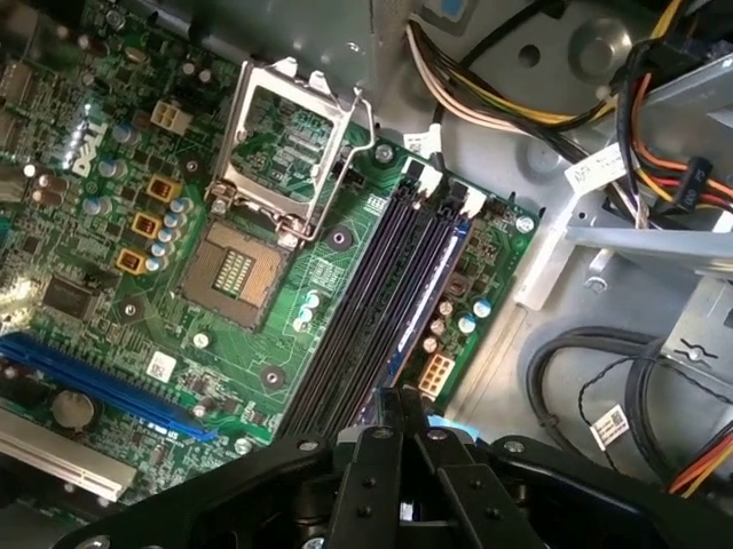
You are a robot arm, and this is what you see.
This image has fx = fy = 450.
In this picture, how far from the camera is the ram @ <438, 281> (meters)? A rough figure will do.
Around 0.19 m.
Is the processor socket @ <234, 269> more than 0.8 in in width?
yes
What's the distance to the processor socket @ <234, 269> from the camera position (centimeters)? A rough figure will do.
Around 21 cm.
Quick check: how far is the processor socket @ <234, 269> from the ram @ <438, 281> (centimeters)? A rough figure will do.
My estimate is 10 cm.
